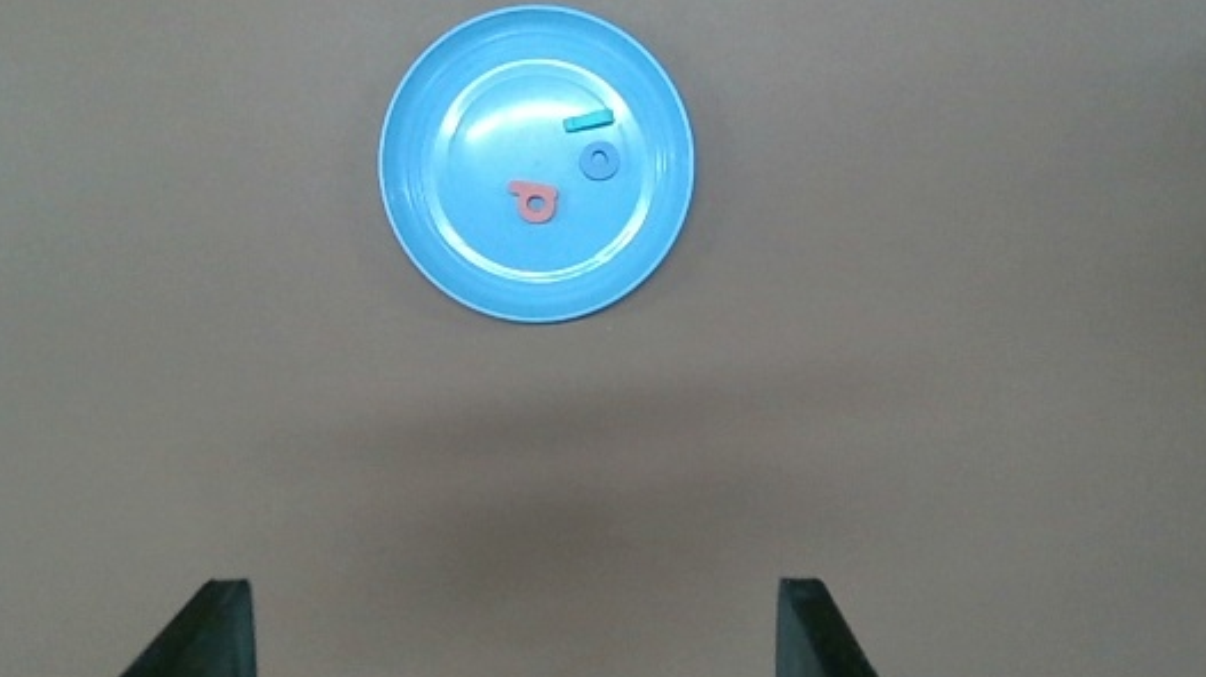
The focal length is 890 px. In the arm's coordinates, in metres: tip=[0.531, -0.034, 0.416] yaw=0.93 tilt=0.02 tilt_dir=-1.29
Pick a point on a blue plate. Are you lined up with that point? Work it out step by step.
Blue plate: at (534, 145)
Going straight down, the gripper lands at: (569, 291)
Gap right in the image ≈ -0.021 m
Gap up in the image ≈ 0.094 m
Image right, in the arm's axes = (cos(yaw), sin(yaw)) = (cos(0.93), sin(0.93)) = (0.598, 0.802)
Image up, in the arm's axes = (-sin(yaw), cos(yaw)) = (-0.802, 0.598)
Move = gap right × image right + gap up × image up = -0.021 × (0.598, 0.802) + 0.094 × (-0.802, 0.598) = (-0.088, 0.039) m
Goal = tip + move = (0.531, -0.034) + (-0.088, 0.039) = (0.443, 0.005) m
Distance to move = √((-0.088)² + 0.039²) = 0.096 m
Lined up (within 0.02 m)? 0.096 ≥ 0.02, so no
